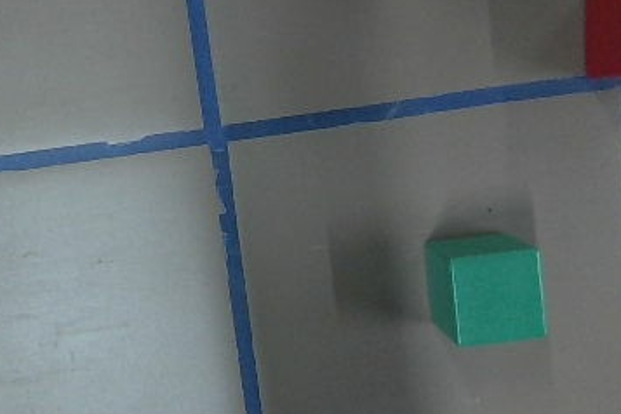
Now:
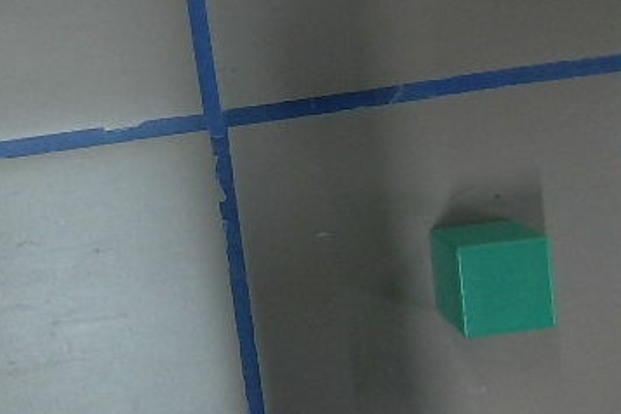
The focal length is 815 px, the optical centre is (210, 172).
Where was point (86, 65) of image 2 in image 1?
[90, 81]
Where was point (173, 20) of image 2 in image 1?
[175, 37]
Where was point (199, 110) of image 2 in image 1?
[199, 125]
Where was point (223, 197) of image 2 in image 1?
[223, 210]
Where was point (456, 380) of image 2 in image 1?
[451, 390]
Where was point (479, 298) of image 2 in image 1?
[472, 308]
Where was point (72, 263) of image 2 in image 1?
[75, 274]
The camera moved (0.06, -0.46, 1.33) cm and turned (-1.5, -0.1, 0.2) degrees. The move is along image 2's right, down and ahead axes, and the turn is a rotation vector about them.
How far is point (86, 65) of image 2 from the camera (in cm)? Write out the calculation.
Same point in image 1: (90, 81)
Lens distortion: small
Without the rotation = (90, 81) rotated by (1.5, 0.1, -0.2) degrees = (91, 60)
Shift in x = 91 - 86 = 5 px, too small to triangulate
Estimated depth ≈ 46.5 cm
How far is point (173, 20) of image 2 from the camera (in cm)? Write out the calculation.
Same point in image 1: (175, 37)
Lens distortion: small
Without the rotation = (175, 37) rotated by (1.5, 0.1, -0.2) degrees = (176, 15)
Shift in y = 15 - 20 = -5 px, too small to triangulate
Estimated depth ≈ 46.1 cm
